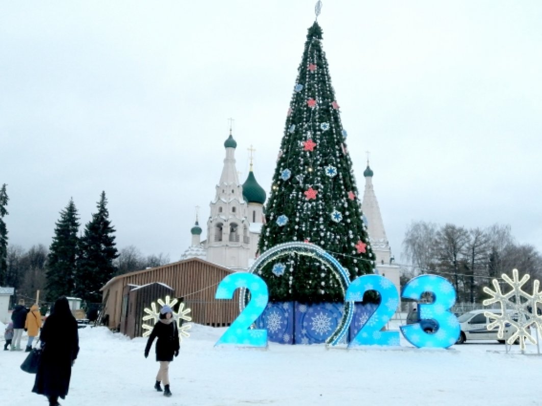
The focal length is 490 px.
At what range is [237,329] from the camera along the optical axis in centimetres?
1431

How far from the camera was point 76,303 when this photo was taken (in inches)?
1405

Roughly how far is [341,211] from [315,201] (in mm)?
1038

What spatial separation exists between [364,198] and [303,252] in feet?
101

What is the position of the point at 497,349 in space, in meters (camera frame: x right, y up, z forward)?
(7.68, -4.95, 16.29)

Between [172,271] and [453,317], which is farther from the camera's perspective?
[172,271]

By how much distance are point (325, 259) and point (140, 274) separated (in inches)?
499

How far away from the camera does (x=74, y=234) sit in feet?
166

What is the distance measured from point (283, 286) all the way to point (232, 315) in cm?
1012

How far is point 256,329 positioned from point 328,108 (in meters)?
8.73

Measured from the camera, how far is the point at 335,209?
17158 millimetres

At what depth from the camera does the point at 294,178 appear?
17.5 metres

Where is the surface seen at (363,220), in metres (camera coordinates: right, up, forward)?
(3.36, -0.65, 17.59)

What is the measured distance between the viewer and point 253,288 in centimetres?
1430

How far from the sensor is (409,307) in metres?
37.6

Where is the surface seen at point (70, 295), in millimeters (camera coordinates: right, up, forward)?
(-19199, -8874, 46896)

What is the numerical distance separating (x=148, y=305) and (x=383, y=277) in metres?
10.0

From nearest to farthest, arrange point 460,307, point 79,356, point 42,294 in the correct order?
point 79,356 → point 460,307 → point 42,294

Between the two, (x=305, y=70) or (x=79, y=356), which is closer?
(x=79, y=356)

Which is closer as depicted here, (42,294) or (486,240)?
(486,240)

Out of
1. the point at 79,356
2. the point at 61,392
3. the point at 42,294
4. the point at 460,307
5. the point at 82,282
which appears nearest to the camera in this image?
the point at 61,392

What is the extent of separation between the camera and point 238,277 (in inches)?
568

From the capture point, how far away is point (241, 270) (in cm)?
4551
